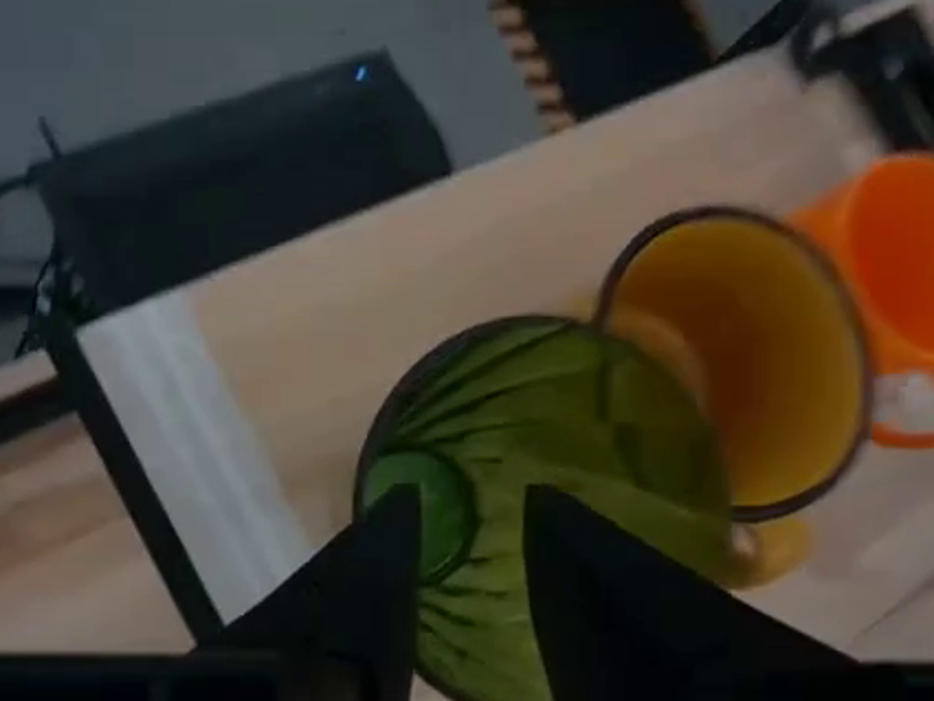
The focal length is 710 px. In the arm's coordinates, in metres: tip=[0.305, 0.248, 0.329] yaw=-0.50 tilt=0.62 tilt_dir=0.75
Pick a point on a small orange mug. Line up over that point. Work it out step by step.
Small orange mug: at (910, 227)
Spot straight below the gripper: (317, 559)
Offset right in the image: about 0.234 m
Offset up in the image: about 0.137 m
Image right, in the arm's axes = (cos(yaw), sin(yaw)) = (cos(-0.50), sin(-0.50)) = (0.878, -0.479)
Image up, in the arm's axes = (-sin(yaw), cos(yaw)) = (0.479, 0.878)
Move = offset right * image right + offset up * image up = 0.234 * (0.878, -0.479) + 0.137 * (0.479, 0.878) = (0.271, 0.008) m
Goal = tip + move = (0.305, 0.248) + (0.271, 0.008) = (0.576, 0.256) m
Length of the move = sqrt(0.271^2 + 0.008^2) = 0.271 m
Lined up before moving (within 0.02 m)? 0.271 >= 0.02, so no
